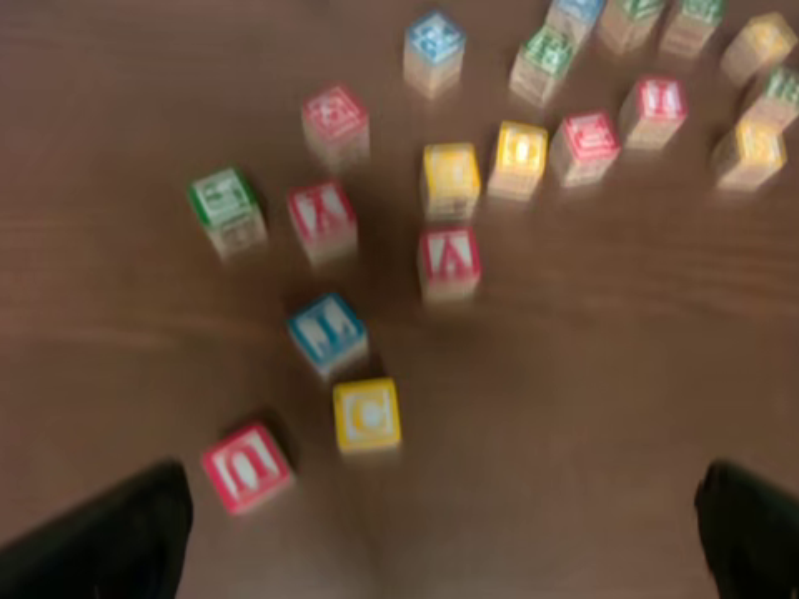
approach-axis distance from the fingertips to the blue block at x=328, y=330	168 mm
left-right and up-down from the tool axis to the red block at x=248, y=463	left by 88 mm / down by 105 mm
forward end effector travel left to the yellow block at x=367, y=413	141 mm
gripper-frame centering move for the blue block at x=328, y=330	left by 56 mm / down by 62 mm
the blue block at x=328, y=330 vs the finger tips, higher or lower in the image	higher
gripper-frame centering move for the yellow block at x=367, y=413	left by 35 mm / down by 93 mm
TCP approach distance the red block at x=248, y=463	119 mm
